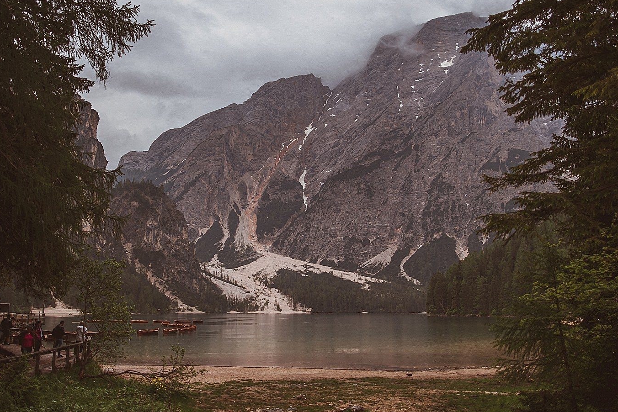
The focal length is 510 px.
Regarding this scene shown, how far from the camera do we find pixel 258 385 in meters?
26.8

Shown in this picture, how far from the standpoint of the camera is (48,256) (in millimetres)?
14542

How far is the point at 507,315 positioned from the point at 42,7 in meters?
15.6

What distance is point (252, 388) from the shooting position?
2540 centimetres

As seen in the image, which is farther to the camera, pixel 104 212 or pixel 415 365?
pixel 415 365

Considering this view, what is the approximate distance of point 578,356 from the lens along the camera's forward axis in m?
11.9

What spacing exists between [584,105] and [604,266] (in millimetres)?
3293

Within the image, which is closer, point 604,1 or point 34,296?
point 604,1

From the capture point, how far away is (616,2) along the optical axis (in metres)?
8.44

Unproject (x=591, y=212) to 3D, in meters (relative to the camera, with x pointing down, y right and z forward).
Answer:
(0.11, 4.73, 9.10)

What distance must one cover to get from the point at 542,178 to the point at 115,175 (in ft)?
41.3

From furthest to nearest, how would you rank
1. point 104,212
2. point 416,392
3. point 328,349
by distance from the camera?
point 328,349, point 416,392, point 104,212

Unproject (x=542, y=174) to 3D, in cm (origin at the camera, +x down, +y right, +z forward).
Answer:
(-63, 455, 1050)

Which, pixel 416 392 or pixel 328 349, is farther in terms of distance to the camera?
pixel 328 349

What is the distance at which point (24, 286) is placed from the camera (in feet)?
51.7

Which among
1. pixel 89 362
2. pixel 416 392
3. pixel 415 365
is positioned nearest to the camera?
pixel 89 362

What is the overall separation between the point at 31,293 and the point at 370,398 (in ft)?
46.5

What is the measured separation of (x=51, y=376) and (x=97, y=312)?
3.36m

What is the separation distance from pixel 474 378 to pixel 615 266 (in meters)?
22.7

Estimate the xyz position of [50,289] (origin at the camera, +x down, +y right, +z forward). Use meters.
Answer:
(2.82, -8.70, 16.48)

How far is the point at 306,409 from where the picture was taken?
19.2 meters

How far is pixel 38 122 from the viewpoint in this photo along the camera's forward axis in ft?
42.9

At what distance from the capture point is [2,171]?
13138 millimetres
